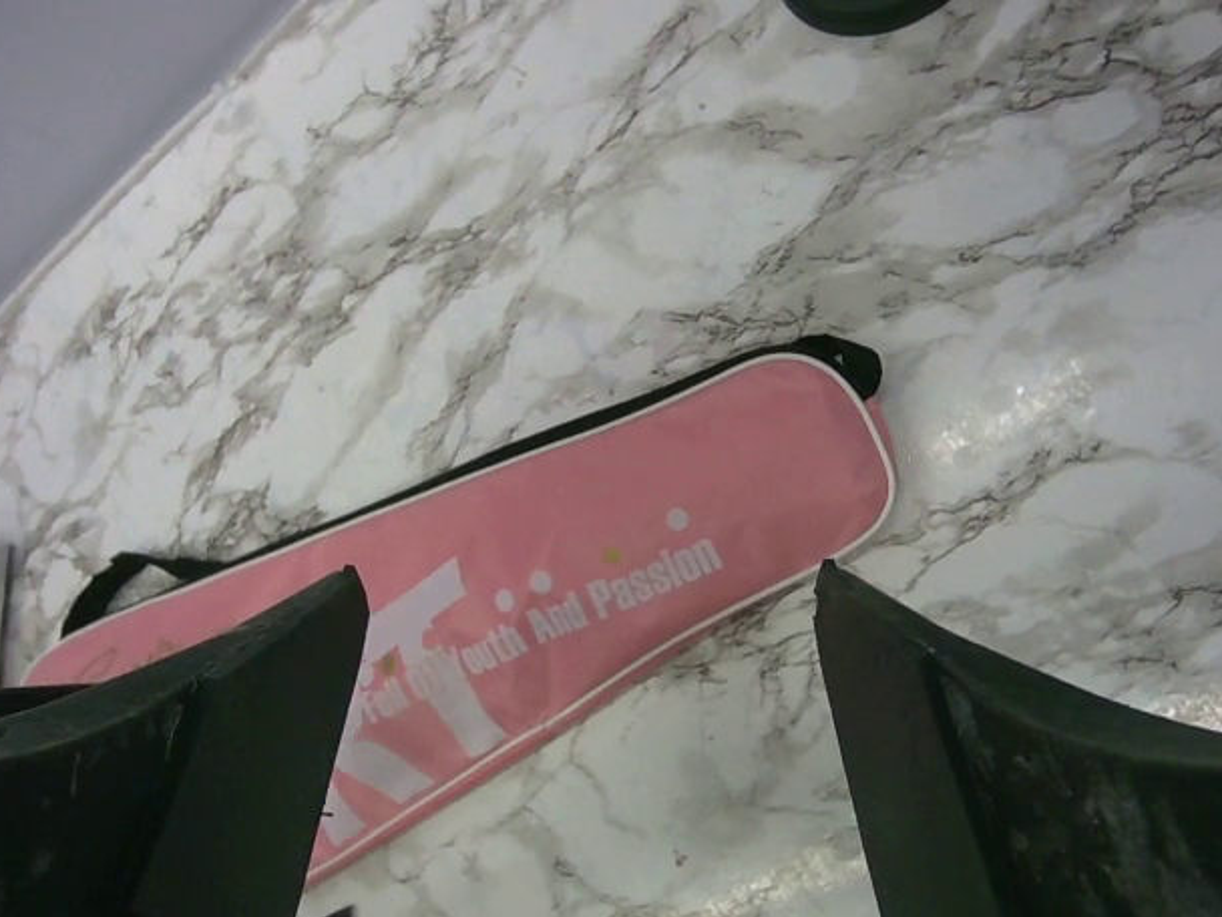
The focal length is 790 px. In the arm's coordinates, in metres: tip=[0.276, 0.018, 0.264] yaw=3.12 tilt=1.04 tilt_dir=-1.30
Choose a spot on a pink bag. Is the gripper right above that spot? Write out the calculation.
Pink bag: at (541, 574)
Going straight down, the gripper lands at: (839, 575)
Offset right in the image ≈ -0.137 m
Offset up in the image ≈ 0.002 m
Image right, in the arm's axes = (cos(yaw), sin(yaw)) = (cos(3.12), sin(3.12)) = (-1.000, 0.022)
Image up, in the arm's axes = (-sin(yaw), cos(yaw)) = (-0.022, -1.000)
Move = offset right × image right + offset up × image up = -0.137 × (-1.000, 0.022) + 0.002 × (-0.022, -1.000) = (0.137, -0.005) m
Goal = tip + move = (0.276, 0.018) + (0.137, -0.005) = (0.413, 0.013) m
Distance to move = √(0.137² + (-0.005)²) = 0.137 m
Lined up (within 0.02 m)? 0.137 ≥ 0.02, so no
